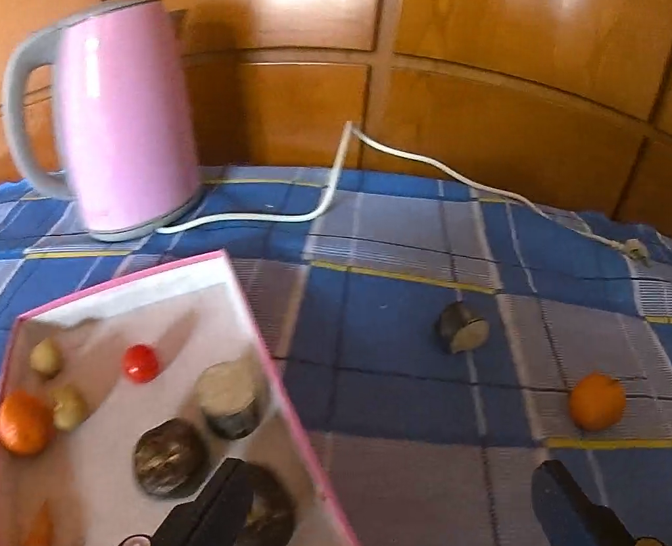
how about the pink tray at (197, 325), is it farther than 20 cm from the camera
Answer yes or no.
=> yes
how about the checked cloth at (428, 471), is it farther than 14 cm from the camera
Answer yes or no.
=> yes
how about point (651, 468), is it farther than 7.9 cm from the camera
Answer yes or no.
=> yes
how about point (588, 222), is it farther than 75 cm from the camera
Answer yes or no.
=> no
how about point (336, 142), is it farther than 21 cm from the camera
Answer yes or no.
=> yes
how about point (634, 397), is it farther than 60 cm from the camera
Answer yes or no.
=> no
